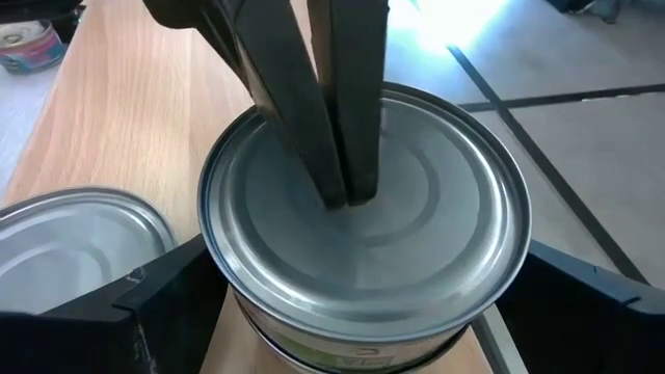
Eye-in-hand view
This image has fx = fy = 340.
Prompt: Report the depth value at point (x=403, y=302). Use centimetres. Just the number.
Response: 7.2

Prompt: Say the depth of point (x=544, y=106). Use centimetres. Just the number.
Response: 178.9

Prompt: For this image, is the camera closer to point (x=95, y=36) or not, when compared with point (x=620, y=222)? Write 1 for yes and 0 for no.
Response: 1

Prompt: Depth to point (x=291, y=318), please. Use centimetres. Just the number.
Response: 7.0

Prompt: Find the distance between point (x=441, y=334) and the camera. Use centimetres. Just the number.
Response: 7.0

